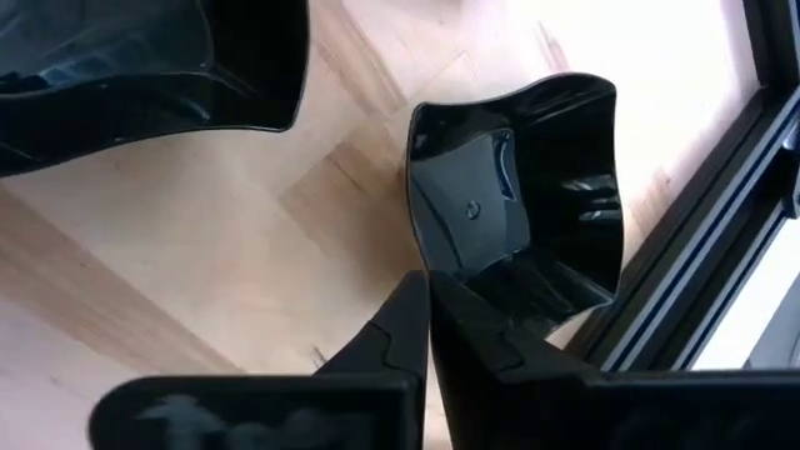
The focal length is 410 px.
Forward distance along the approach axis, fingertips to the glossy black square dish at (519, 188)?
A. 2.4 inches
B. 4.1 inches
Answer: A
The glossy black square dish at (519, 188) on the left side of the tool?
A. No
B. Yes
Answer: A
